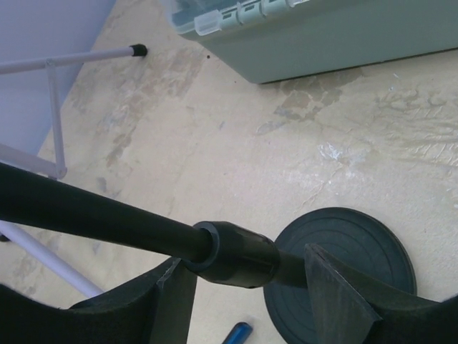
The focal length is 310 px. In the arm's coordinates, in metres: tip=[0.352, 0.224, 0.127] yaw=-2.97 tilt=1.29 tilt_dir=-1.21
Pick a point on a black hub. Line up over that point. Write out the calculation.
Black hub: at (352, 236)
Where the gripper would land: (250, 252)
Offset right in the picture ≈ 0.023 m
Offset up in the picture ≈ 0.029 m
Picture right, in the arm's axes = (cos(yaw), sin(yaw)) = (cos(-2.97), sin(-2.97)) = (-0.985, -0.171)
Picture up, in the arm's axes = (-sin(yaw), cos(yaw)) = (0.171, -0.985)
Move = offset right · picture right + offset up · picture up = 0.023 · (-0.985, -0.171) + 0.029 · (0.171, -0.985) = (-0.018, -0.032) m
Goal = tip + move = (0.352, 0.224) + (-0.018, -0.032) = (0.334, 0.192) m
Length of the move = √((-0.018)² + (-0.032)²) = 0.037 m
Lined up before the move (within 0.02 m)? 0.037 ≥ 0.02, so no
